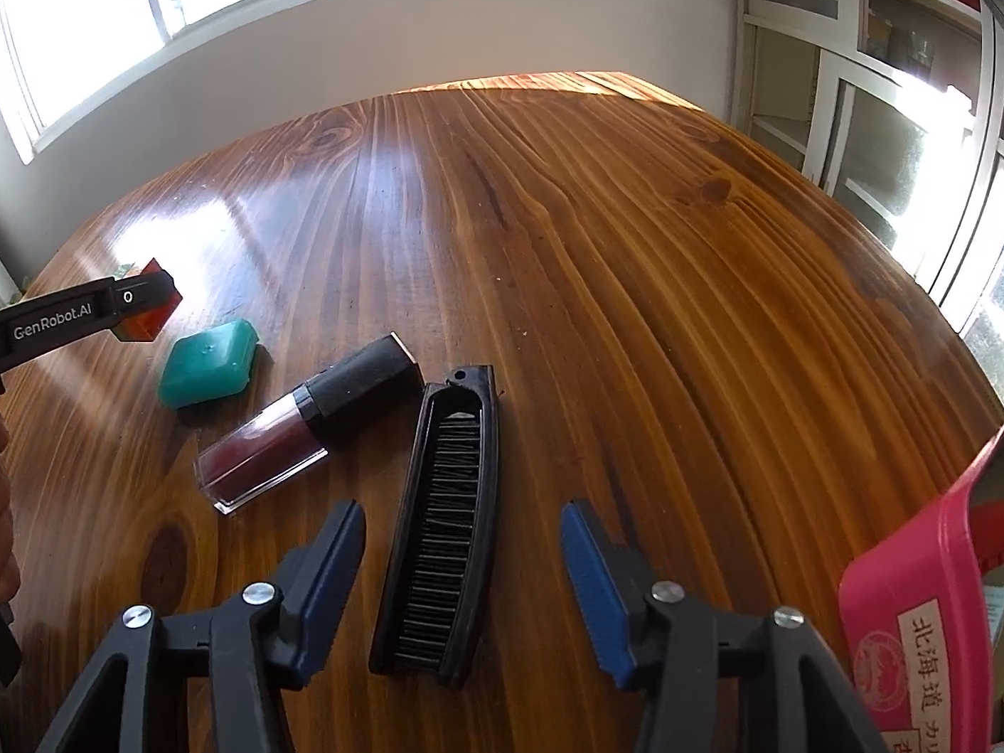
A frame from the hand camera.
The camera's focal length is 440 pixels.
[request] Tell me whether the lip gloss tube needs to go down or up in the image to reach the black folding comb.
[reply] Down.
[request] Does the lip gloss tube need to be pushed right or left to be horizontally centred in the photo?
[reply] Right.
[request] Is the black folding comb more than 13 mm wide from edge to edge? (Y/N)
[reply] Y.
